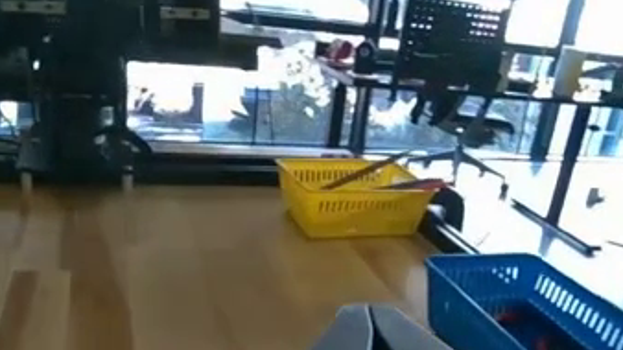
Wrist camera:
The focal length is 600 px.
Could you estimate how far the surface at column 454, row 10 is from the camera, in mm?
2450 mm or so.

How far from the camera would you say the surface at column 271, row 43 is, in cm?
113.8 cm, roughly.

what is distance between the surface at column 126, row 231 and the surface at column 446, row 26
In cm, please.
My estimate is 212.9 cm.

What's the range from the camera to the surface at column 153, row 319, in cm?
43.1 cm or so.

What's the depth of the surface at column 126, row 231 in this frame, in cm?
57.4 cm or so.

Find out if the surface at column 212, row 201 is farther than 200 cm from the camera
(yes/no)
no

